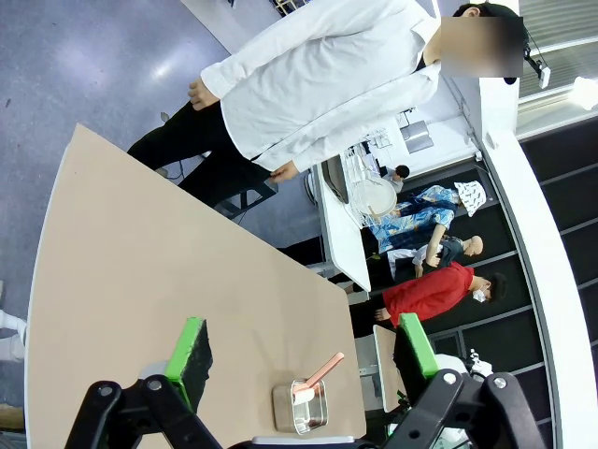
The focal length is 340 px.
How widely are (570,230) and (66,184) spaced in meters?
4.861

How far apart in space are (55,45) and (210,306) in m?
1.463

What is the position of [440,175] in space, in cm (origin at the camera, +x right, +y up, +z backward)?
(208.1, 79.3, -462.6)

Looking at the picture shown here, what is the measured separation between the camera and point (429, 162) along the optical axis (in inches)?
177.81

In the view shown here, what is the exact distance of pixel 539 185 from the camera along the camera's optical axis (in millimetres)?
3747

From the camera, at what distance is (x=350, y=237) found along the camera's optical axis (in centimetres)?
172.1

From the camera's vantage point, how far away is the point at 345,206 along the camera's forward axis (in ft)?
5.869

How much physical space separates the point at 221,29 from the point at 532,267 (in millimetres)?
4377

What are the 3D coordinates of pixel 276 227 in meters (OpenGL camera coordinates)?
(-0.182, 0.017, -2.810)

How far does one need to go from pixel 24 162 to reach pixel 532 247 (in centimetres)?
480.5

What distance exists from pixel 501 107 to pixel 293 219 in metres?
2.914

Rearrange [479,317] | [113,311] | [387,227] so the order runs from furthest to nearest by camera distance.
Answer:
[479,317]
[387,227]
[113,311]

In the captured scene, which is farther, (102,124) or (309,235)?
(309,235)

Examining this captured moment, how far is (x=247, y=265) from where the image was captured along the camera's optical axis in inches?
29.75

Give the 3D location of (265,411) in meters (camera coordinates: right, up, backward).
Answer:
(-0.067, -0.377, -0.637)

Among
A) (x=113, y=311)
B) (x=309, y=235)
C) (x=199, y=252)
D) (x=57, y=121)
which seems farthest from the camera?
(x=309, y=235)

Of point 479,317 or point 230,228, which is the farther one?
point 479,317

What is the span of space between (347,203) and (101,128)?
50.72 inches

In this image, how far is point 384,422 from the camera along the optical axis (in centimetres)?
188.4

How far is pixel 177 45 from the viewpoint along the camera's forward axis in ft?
6.763

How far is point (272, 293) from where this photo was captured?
2.701ft

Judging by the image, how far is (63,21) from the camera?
1.143m

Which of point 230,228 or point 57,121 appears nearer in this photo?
point 230,228
